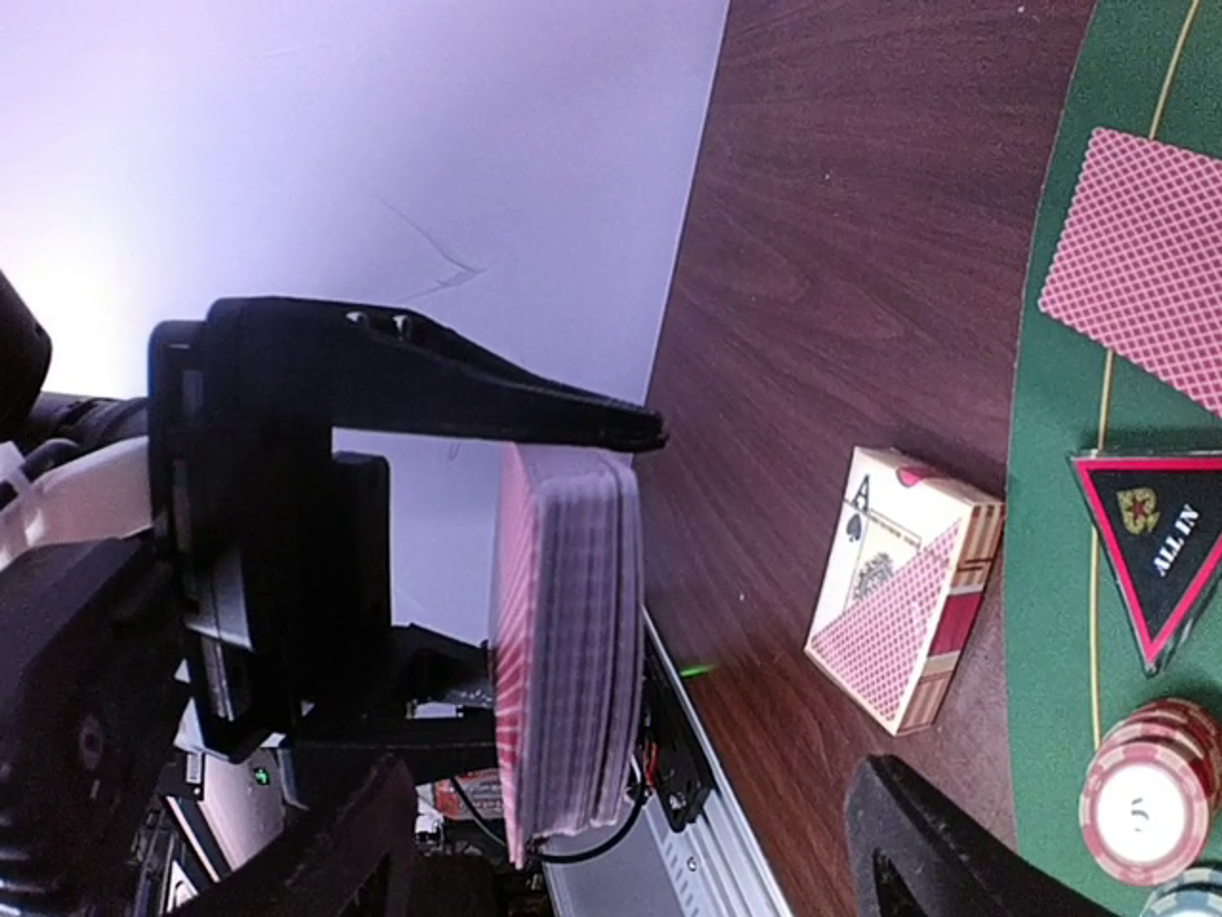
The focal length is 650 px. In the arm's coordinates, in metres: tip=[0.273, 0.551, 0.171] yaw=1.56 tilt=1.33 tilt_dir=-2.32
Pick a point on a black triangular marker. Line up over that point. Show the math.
Black triangular marker: at (1156, 505)
Where the gripper would land: (631, 800)
Offset right in the image ≈ 0.021 m
Offset up in the image ≈ 0.048 m
Image right, in the arm's axes = (cos(yaw), sin(yaw)) = (cos(1.56), sin(1.56)) = (0.011, 1.000)
Image up, in the arm's axes = (-sin(yaw), cos(yaw)) = (-1.000, 0.011)
Move = offset right × image right + offset up × image up = 0.021 × (0.011, 1.000) + 0.048 × (-1.000, 0.011) = (-0.048, 0.022) m
Goal = tip + move = (0.273, 0.551) + (-0.048, 0.022) = (0.225, 0.573) m
Distance to move = √((-0.048)² + 0.022²) = 0.053 m
Lined up before moving (within 0.02 m)? 0.053 ≥ 0.02, so no
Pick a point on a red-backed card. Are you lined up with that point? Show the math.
Red-backed card: at (1135, 281)
Where the gripper would land: (631, 800)
Offset right in the image ≈ 0.030 m
Offset up in the image ≈ 0.110 m
Image right, in the arm's axes = (cos(yaw), sin(yaw)) = (cos(1.56), sin(1.56)) = (0.011, 1.000)
Image up, in the arm's axes = (-sin(yaw), cos(yaw)) = (-1.000, 0.011)
Move = offset right × image right + offset up × image up = 0.030 × (0.011, 1.000) + 0.110 × (-1.000, 0.011) = (-0.110, 0.031) m
Goal = tip + move = (0.273, 0.551) + (-0.110, 0.031) = (0.163, 0.582) m
Distance to move = √((-0.110)² + 0.031²) = 0.114 m
Lined up (within 0.02 m)? 0.114 ≥ 0.02, so no
